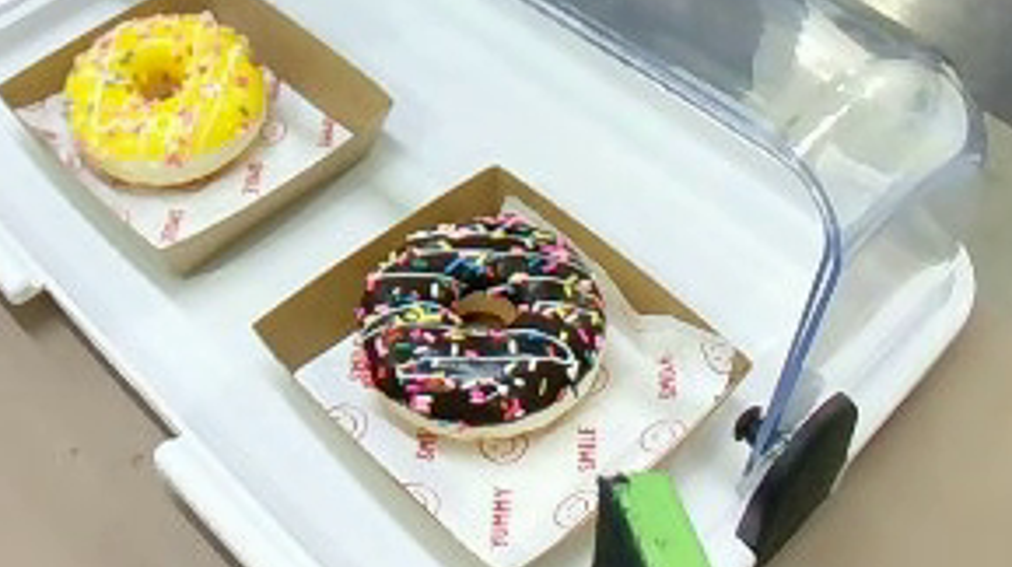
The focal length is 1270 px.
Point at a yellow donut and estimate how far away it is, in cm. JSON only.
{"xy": [173, 92], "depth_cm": 57.4}
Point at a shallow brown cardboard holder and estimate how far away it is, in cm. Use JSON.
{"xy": [306, 64], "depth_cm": 59.5}
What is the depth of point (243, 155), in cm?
57.4
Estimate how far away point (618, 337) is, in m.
0.465
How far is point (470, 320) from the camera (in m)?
0.458
